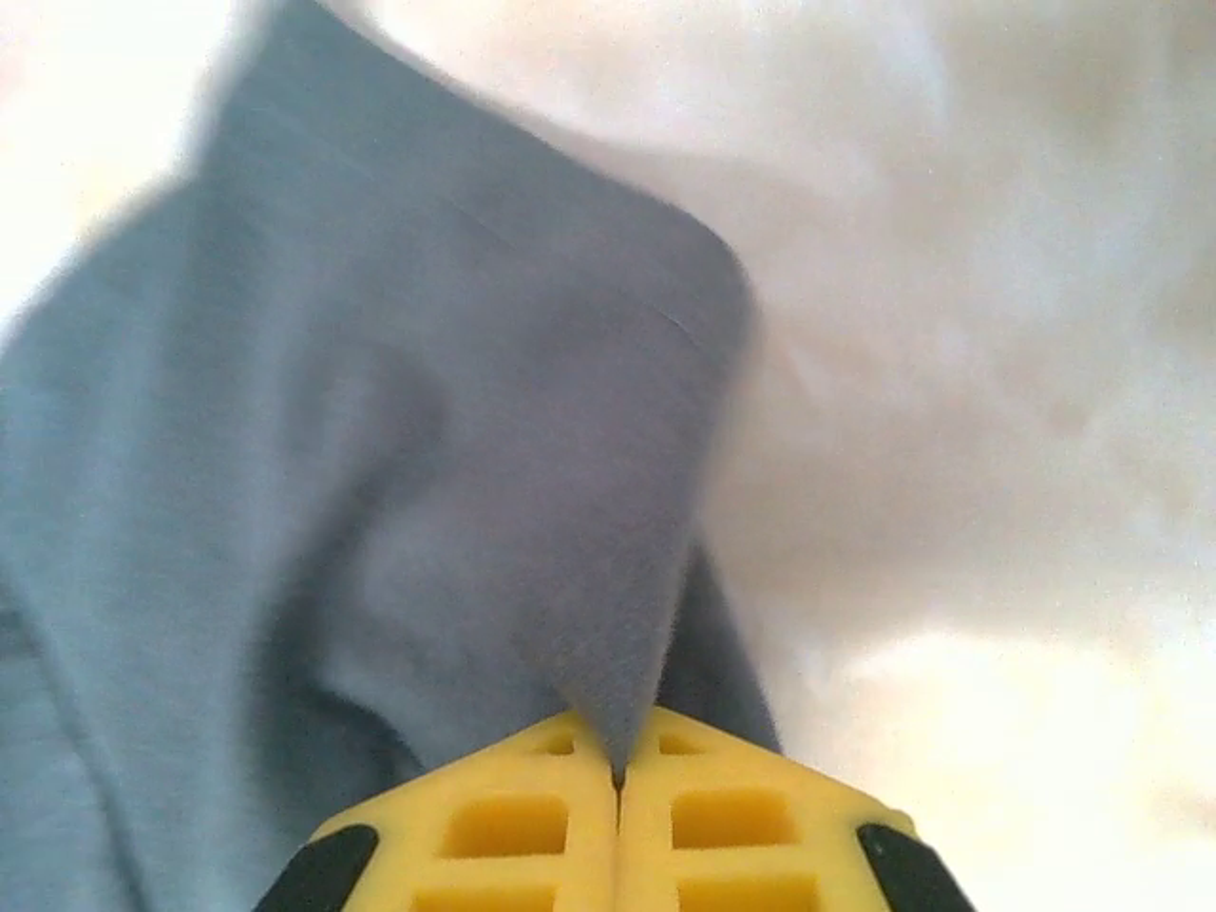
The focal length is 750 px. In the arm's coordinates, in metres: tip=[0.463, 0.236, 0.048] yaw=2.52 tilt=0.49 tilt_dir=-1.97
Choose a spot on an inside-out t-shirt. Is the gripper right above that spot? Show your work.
Inside-out t-shirt: pixel (398, 456)
Going straight down, the gripper lands at: (638, 668)
Gap right in the image: about -0.042 m
Gap up in the image: about 0.038 m
Image right, in the arm's axes = (cos(yaw), sin(yaw)) = (cos(2.52), sin(2.52)) = (-0.813, 0.582)
Image up, in the arm's axes = (-sin(yaw), cos(yaw)) = (-0.582, -0.813)
Move = gap right * image right + gap up * image up = -0.042 * (-0.813, 0.582) + 0.038 * (-0.582, -0.813) = (0.012, -0.055) m
Goal = tip + move = (0.463, 0.236) + (0.012, -0.055) = (0.475, 0.181) m
Length of the move = sqrt(0.012^2 + (-0.055)^2) = 0.056 m
Lined up (within 0.02 m)? 0.056 >= 0.02, so no
